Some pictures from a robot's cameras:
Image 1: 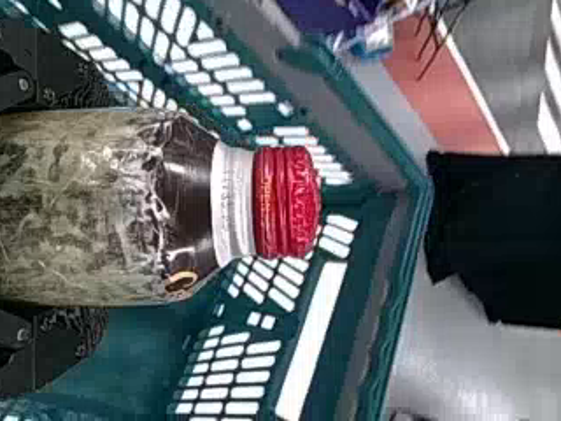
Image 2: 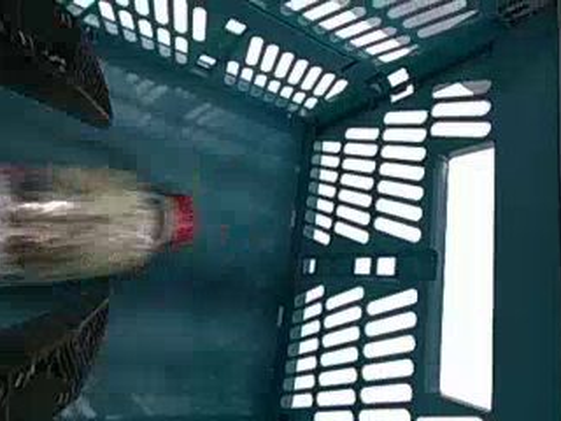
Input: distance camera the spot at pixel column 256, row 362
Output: 0.334 m
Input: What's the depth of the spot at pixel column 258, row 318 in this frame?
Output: 0.341 m
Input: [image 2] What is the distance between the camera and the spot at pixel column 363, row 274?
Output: 0.285 m
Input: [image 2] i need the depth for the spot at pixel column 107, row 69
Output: 0.291 m
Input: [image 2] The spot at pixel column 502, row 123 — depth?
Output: 0.217 m
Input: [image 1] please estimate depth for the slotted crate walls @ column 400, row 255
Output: 0.310 m
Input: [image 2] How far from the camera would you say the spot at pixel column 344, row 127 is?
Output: 0.343 m
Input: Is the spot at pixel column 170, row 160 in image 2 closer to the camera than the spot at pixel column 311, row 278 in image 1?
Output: Yes
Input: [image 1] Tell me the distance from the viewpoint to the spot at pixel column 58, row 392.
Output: 0.348 m
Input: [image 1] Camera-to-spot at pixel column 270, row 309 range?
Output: 0.385 m
